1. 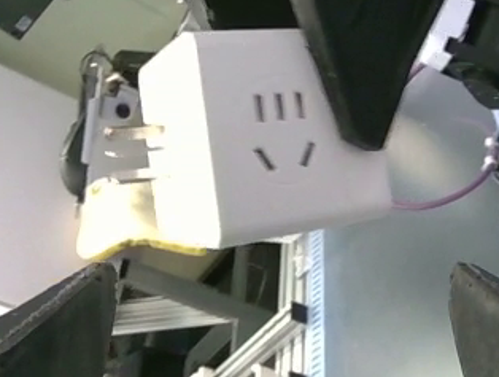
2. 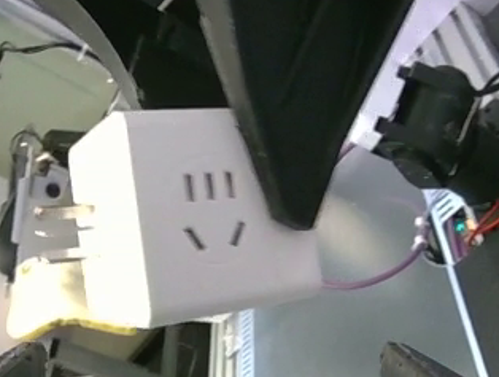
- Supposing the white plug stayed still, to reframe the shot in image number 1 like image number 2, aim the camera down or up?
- Up
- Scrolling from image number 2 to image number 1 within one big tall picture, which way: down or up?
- Down
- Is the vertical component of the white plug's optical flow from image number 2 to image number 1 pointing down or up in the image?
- Up
